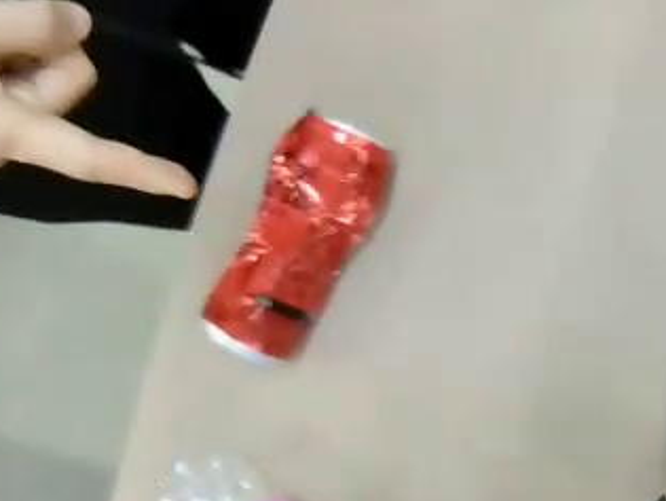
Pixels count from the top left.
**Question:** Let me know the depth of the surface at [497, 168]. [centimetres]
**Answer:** approx. 38.6 cm

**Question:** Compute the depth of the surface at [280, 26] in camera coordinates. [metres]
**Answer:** approx. 0.441 m

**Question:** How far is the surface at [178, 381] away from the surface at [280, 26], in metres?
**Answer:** approx. 0.215 m

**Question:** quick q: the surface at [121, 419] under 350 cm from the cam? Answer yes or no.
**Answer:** yes

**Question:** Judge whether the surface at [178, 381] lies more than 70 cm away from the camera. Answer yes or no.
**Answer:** no

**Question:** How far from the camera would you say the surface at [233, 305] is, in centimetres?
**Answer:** approx. 37.0 cm

